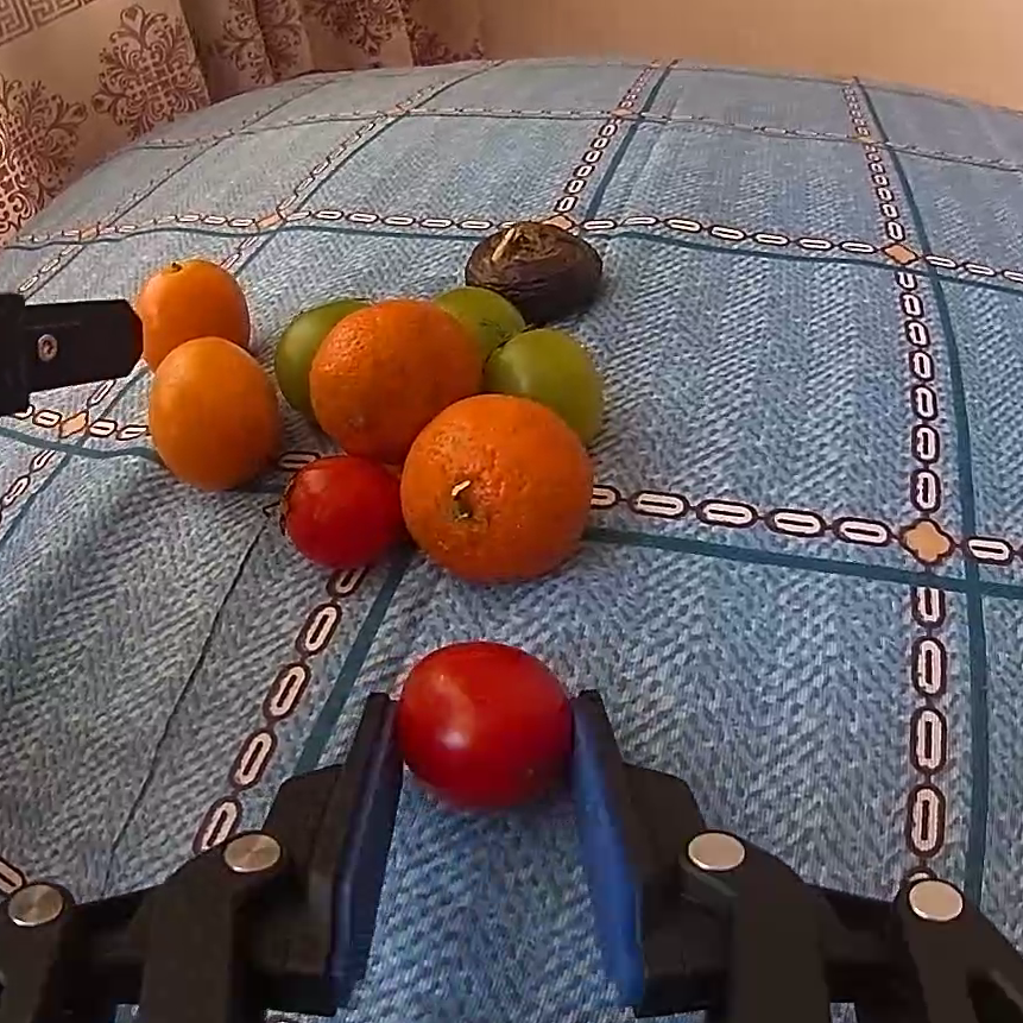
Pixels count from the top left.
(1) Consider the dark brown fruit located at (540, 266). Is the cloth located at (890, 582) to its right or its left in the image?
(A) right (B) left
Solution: A
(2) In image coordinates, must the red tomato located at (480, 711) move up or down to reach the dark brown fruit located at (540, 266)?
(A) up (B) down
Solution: A
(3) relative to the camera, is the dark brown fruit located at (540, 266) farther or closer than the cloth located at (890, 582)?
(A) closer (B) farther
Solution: B
